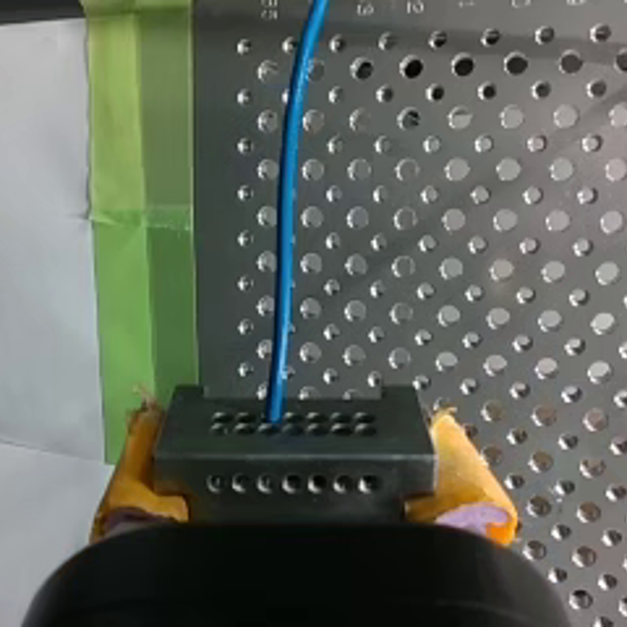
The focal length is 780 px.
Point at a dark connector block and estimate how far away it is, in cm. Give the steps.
Location: (327, 466)
Edges: (155, 454), (432, 454)
Apparent span = 432 - 155 = 277 px
Real span ≈ 4.2 cm
Distance from the camera = focal length · real span / apparent span = 780 · 4.2 / 277 = 11.8 cm
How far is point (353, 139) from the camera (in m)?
0.33
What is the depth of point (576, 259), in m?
0.31
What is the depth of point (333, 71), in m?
0.33
